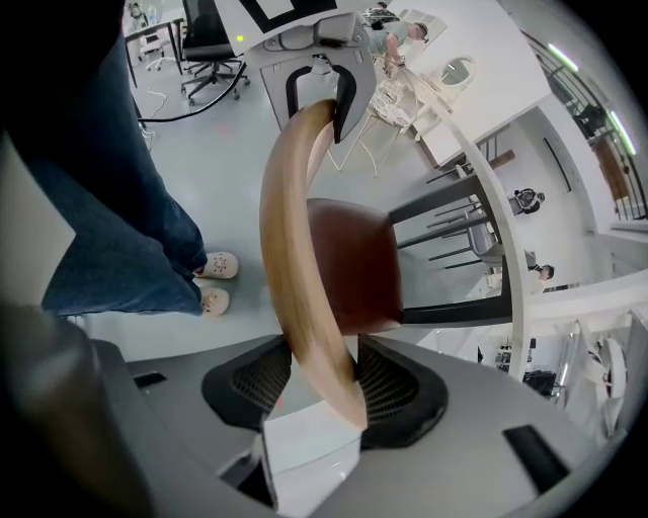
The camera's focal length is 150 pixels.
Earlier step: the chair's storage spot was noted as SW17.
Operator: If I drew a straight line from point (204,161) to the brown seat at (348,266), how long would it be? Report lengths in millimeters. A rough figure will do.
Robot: approx 1029 mm
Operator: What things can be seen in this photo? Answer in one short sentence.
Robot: There is a chair with a curved wooden part, gripper fingers, a person in jeans and clogs, white tables, an office chair and some people in the background.
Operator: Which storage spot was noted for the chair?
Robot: SW17
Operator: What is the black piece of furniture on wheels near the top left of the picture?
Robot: An office chair
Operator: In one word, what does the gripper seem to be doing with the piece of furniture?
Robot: Gripping
